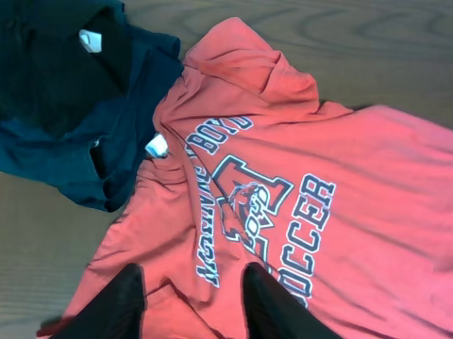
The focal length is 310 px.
(1) If the camera image were mistakenly flipped horizontally, would the small white tag near [90, 37] appear to the right or left of the gripper? Format: JSON
Solution: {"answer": "right"}
(2) If this photo were rotated 180 degrees, would the orange-red garment near [330, 192] end up right of centre? Format: JSON
Solution: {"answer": "no"}
(3) Pulling the small white tag near [90, 37] toward the side edge of the photo it's closest to: left or right? Format: JSON
Solution: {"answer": "left"}
